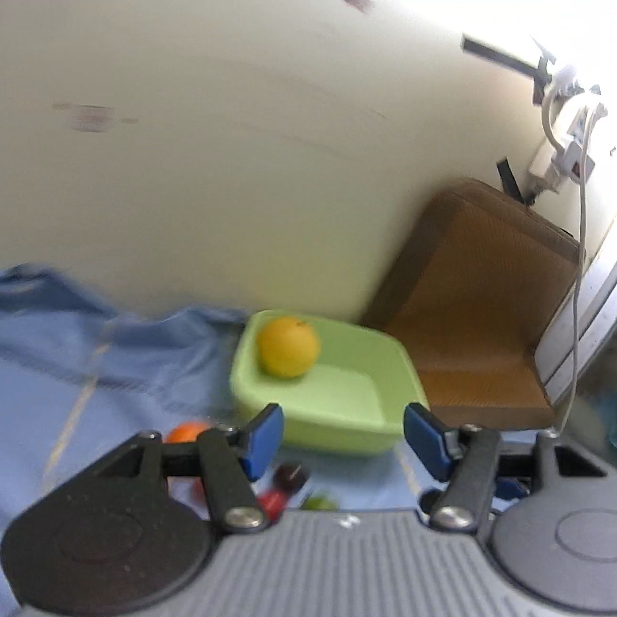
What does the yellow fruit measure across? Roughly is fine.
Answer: 6 cm
